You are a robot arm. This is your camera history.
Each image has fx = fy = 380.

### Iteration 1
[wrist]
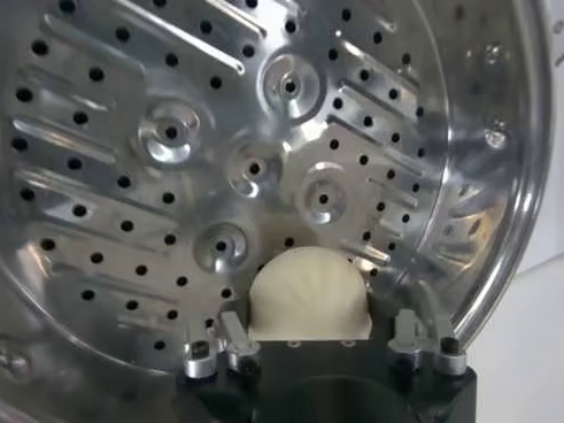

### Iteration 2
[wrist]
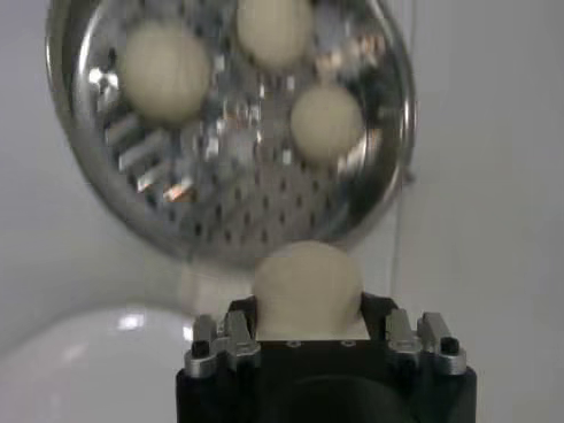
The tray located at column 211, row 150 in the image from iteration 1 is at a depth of 0.21 m.

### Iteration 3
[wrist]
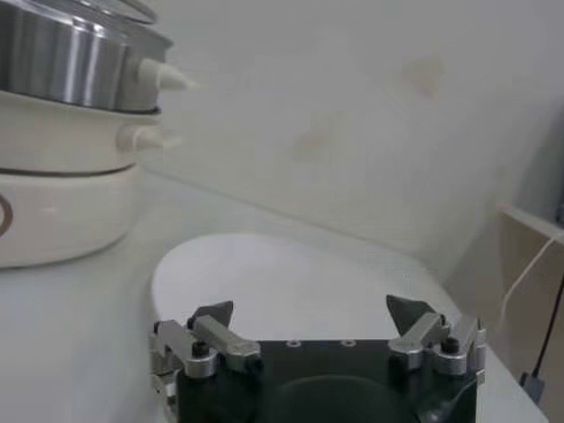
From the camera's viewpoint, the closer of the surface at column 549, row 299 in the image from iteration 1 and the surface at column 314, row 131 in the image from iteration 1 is the surface at column 314, row 131 in the image from iteration 1.
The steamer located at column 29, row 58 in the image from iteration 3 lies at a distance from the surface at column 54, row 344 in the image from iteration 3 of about 0.20 m.
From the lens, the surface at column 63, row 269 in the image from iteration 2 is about 0.42 m away.
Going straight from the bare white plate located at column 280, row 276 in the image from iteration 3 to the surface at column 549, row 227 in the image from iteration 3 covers 0.48 m.
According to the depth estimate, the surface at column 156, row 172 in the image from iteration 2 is 0.33 m from the camera.
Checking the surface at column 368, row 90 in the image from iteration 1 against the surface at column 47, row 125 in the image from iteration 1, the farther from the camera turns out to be the surface at column 368, row 90 in the image from iteration 1.
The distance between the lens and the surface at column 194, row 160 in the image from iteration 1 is 0.21 m.
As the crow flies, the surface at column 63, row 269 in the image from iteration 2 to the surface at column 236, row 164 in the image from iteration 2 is 0.24 m.
